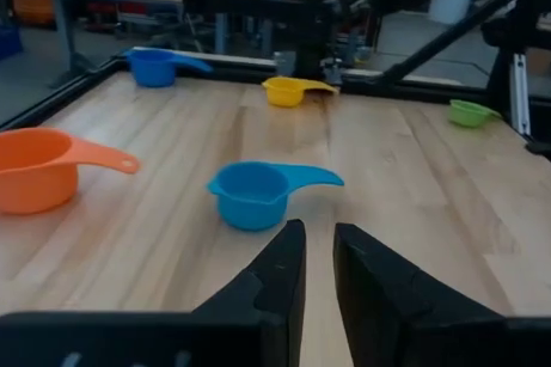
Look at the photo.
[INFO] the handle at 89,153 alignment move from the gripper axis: Left 20.0 centimetres, down 5.0 centimetres.
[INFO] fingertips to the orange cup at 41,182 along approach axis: 22.0 centimetres.
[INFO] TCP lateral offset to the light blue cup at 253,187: Left 4.7 centimetres.
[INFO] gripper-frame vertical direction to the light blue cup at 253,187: Down.
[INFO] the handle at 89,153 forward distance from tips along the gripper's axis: 25.0 centimetres.
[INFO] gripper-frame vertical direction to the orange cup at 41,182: Down.
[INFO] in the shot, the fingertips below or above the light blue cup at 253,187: Below.
